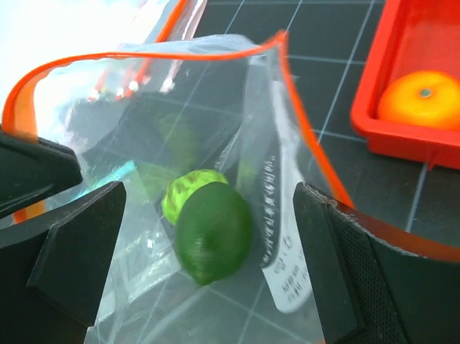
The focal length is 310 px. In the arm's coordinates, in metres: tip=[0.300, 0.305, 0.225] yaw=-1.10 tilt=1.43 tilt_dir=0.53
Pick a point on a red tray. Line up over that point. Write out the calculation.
Red tray: pixel (418, 37)
Going straight down, the gripper lands at: (288, 270)
Error right in the image ≈ 0.191 m
Error up in the image ≈ 0.253 m
Image right, in the arm's axes = (cos(yaw), sin(yaw)) = (cos(-1.10), sin(-1.10)) = (0.454, -0.891)
Image up, in the arm's axes = (-sin(yaw), cos(yaw)) = (0.891, 0.454)
Move = error right × image right + error up × image up = 0.191 × (0.454, -0.891) + 0.253 × (0.891, 0.454) = (0.312, -0.055) m
New position = tip + move = (0.300, 0.305) + (0.312, -0.055) = (0.612, 0.250) m
Length of the move = √(0.312² + (-0.055)²) = 0.317 m
Lined up before the move (within 0.02 m)? 0.317 ≥ 0.02, so no
